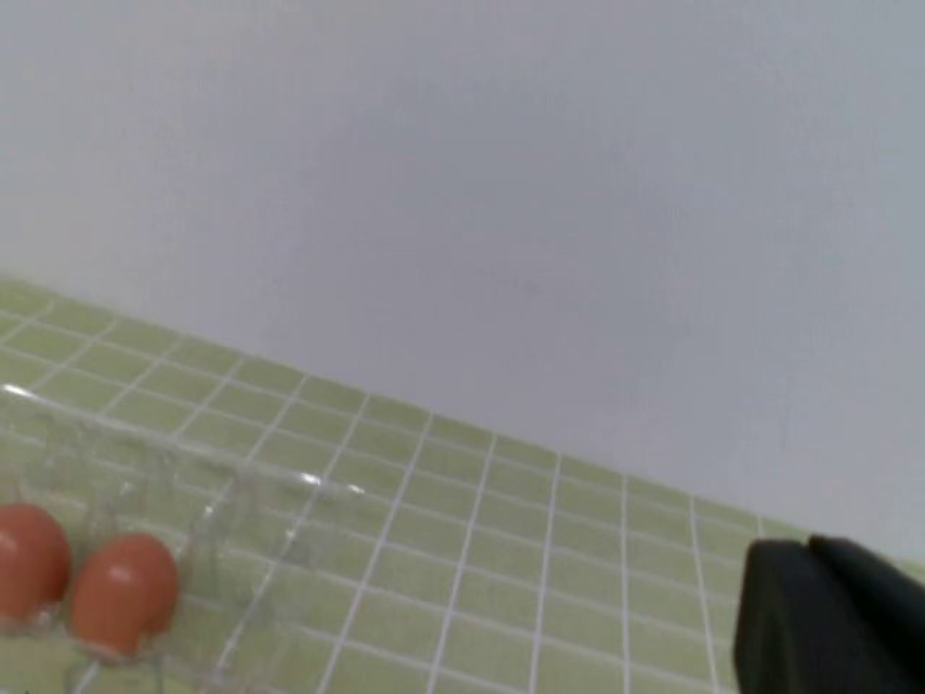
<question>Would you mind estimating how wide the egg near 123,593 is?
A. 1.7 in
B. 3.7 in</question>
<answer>A. 1.7 in</answer>
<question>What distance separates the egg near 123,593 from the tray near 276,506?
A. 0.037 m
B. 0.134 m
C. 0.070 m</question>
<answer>B. 0.134 m</answer>
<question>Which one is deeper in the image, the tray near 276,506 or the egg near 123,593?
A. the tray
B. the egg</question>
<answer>A. the tray</answer>
